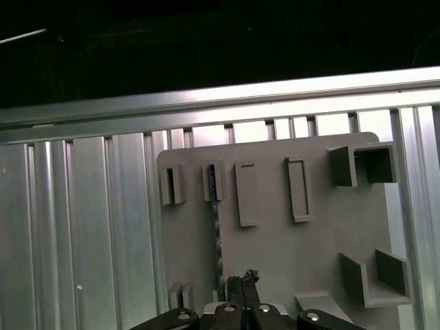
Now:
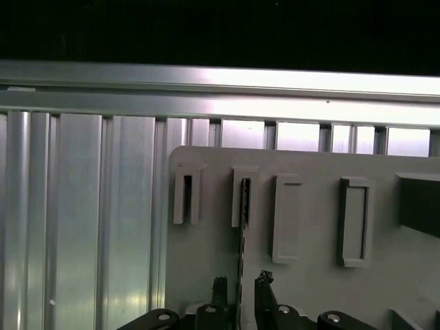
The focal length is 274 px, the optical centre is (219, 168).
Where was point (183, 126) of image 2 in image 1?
[164, 136]
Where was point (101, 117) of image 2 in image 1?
[103, 138]
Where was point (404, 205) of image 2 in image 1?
[334, 170]
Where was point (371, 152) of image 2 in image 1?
[306, 136]
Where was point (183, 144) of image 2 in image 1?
[165, 149]
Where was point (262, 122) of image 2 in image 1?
[222, 125]
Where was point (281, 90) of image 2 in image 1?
[232, 100]
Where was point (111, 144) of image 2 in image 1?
[112, 156]
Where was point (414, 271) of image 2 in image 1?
[353, 220]
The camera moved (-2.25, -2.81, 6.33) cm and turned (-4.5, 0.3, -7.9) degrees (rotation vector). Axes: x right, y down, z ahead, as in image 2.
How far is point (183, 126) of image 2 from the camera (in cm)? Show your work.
Same point in image 1: (164, 136)
Lens distortion: small
With the camera's turn undone = (164, 136) rotated by (4.5, -0.3, 7.9) degrees = (168, 106)
Shift in y = 106 - 126 = -20 px
Pixels from centre = 106 - 168 = -62 px
Depth = (focal length * move down - pixels from centre * move ahead) / shift = (274 * (-2.81) - (-62) * 6.33) / (-20) = (-769.94 - (-392.46)) / (-20) = -377.48 / (-20) = 18.9 cm
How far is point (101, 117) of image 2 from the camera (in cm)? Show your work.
Same point in image 1: (103, 138)
Lens distortion: small
With the camera's turn undone = (103, 138) rotated by (4.5, -0.3, 7.9) degrees = (106, 100)
Shift in y = 100 - 117 = -17 px
Pixels from centre = 100 - 168 = -68 px
Depth = (focal length * move down - pixels from centre * move ahead) / shift = (274 * (-2.81) - (-68) * 6.33) / (-17) = (-769.94 - (-430.44)) / (-17) = -339.5 / (-17) = 20.0 cm
